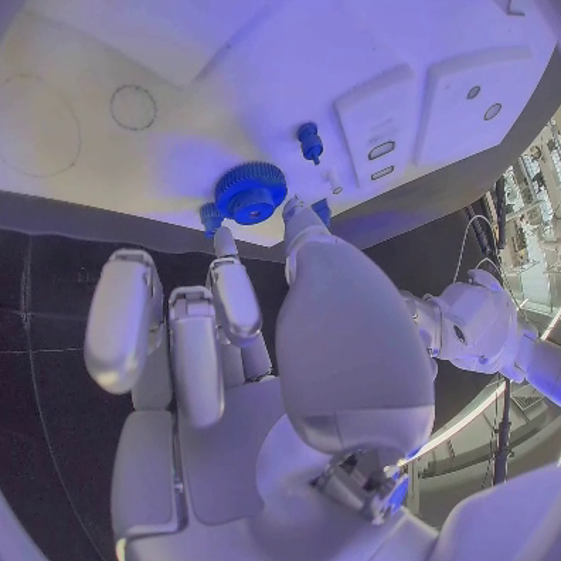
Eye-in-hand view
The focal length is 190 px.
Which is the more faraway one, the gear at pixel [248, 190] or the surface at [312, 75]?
The gear at pixel [248, 190].
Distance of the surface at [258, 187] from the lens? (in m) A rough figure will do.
0.13m.
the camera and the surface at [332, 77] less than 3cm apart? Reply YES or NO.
NO.
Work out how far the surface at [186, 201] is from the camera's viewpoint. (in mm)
142mm.
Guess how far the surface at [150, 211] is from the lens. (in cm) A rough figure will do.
14cm.
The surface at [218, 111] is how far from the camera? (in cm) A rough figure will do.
8cm.
